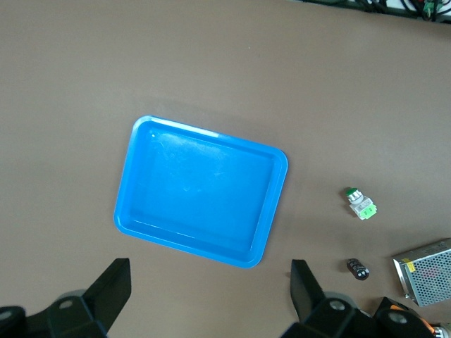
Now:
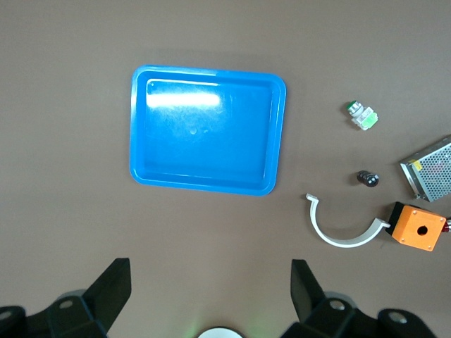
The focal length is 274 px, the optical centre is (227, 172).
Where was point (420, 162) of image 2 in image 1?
[414, 263]
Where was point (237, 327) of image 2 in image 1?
out of view
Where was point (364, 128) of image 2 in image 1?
[361, 218]
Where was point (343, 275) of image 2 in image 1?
out of view
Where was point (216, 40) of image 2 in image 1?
[226, 103]
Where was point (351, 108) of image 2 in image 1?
[351, 196]
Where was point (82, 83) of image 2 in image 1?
[82, 119]
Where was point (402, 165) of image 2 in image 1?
[394, 261]
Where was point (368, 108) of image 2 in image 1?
[368, 199]
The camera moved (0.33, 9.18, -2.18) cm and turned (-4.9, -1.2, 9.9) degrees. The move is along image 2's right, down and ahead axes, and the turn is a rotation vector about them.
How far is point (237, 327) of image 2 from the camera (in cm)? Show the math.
Same point in image 1: out of view, so can't triangulate
Depth by eye ≈ 71.4 cm
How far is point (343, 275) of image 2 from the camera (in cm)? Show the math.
Same point in image 1: out of view, so can't triangulate
Depth by eye ≈ 66.8 cm
